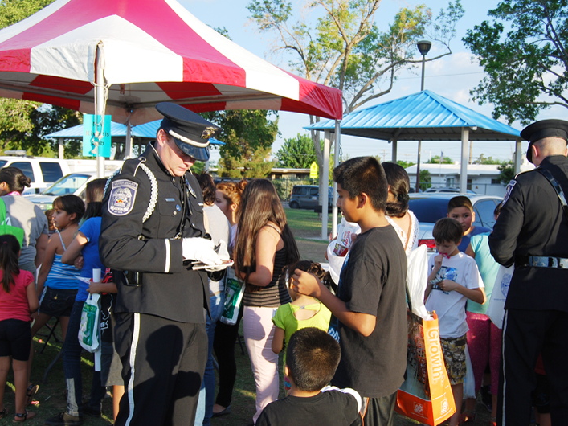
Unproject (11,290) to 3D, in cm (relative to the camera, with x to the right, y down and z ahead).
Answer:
(-212, 60, 378)

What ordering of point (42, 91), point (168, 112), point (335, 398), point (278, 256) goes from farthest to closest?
point (42, 91)
point (278, 256)
point (168, 112)
point (335, 398)

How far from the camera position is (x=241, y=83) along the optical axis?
466cm

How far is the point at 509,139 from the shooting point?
15.7 meters

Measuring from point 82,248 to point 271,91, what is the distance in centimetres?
248

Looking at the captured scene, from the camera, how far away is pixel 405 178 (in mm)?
3187

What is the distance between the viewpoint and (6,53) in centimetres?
417

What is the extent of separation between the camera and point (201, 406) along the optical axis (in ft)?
9.56

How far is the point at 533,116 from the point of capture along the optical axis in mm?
21487

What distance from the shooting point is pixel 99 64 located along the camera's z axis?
397 cm

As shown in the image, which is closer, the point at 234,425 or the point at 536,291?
the point at 536,291

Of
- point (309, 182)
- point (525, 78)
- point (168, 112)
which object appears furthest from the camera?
point (309, 182)

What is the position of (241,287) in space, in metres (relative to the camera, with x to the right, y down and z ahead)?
(-0.32, 0.56, 3.62)

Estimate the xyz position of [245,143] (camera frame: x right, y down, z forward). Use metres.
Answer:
(-2.17, -3.90, 27.18)

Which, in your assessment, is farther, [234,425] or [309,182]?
[309,182]

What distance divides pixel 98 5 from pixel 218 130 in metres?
3.27

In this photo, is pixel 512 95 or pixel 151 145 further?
pixel 512 95

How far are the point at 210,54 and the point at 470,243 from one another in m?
3.07

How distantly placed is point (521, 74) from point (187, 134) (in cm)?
2218

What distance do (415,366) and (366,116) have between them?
11.9 meters

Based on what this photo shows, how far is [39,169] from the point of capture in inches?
562

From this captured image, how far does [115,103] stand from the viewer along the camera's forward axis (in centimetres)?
692

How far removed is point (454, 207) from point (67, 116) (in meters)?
26.8
